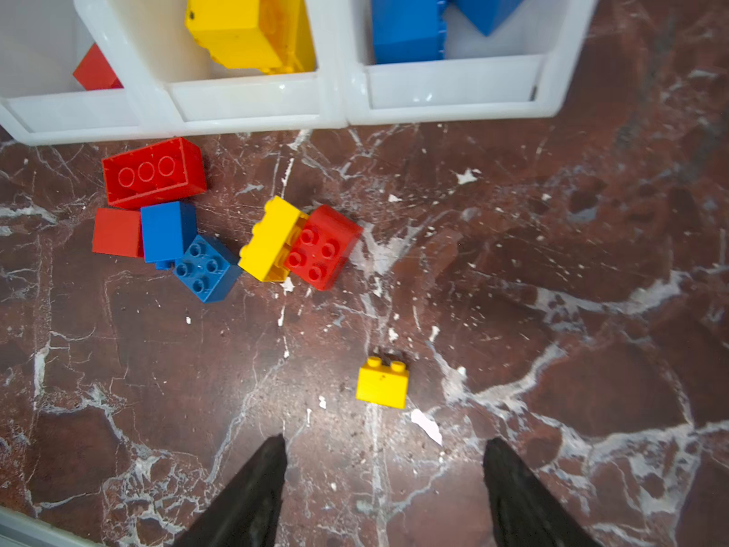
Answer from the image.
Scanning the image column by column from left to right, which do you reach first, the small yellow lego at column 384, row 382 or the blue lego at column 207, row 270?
The blue lego
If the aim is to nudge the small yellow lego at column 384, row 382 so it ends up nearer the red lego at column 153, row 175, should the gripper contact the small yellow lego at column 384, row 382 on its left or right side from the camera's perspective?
Right
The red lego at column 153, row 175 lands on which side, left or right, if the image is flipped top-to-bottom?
Left
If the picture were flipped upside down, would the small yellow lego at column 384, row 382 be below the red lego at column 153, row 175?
No
